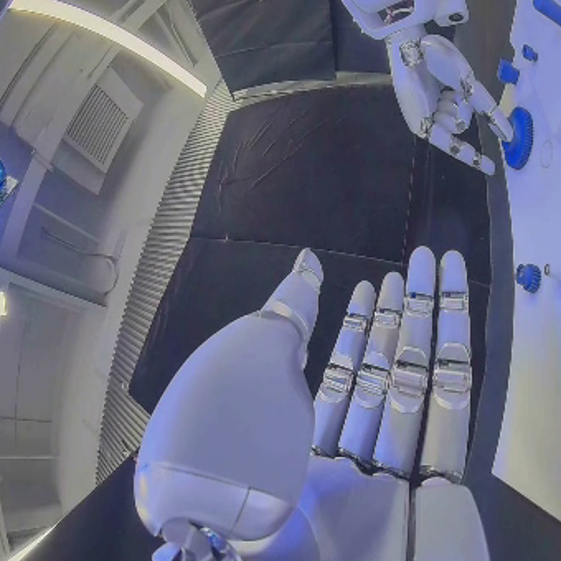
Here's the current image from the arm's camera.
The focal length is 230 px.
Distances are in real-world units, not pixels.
Q: Please compute the straight-line distance between the point at x=395, y=111 and the point at x=124, y=165. Roughly is fine. Answer in a sentence.
A: distance from the point at x=395, y=111 to the point at x=124, y=165 is roughly 186cm
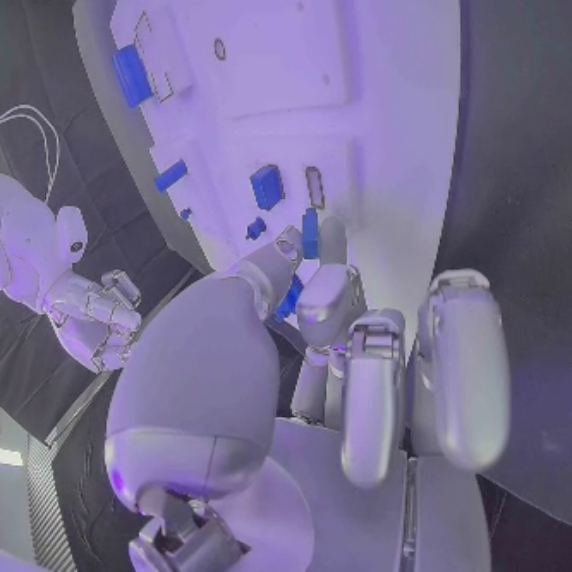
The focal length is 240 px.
Q: Please compute the straight-line distance between the point at x=174, y=213 and the point at x=220, y=172. Roughly is fine. Answer in a sentence.
A: distance from the point at x=174, y=213 to the point at x=220, y=172 is roughly 29cm
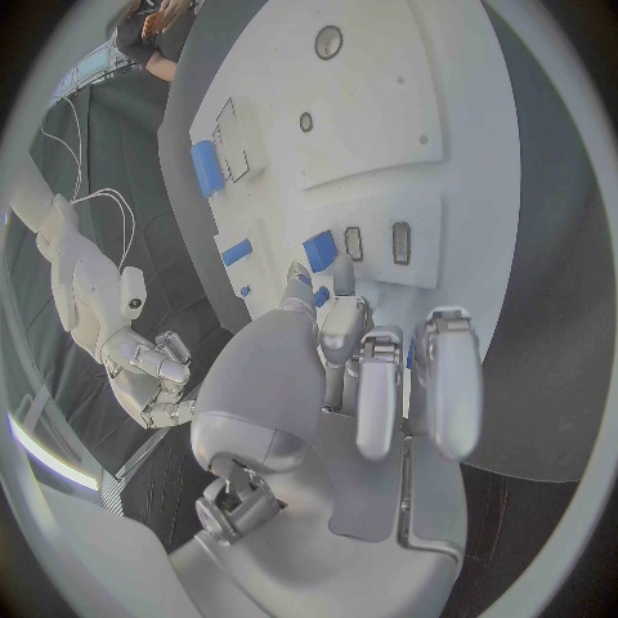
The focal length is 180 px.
Q: Please compute the straight-line distance between the point at x=422, y=225 and the point at x=452, y=180. Roughly is fine. Answer in a sentence.
A: distance from the point at x=422, y=225 to the point at x=452, y=180 is roughly 3cm
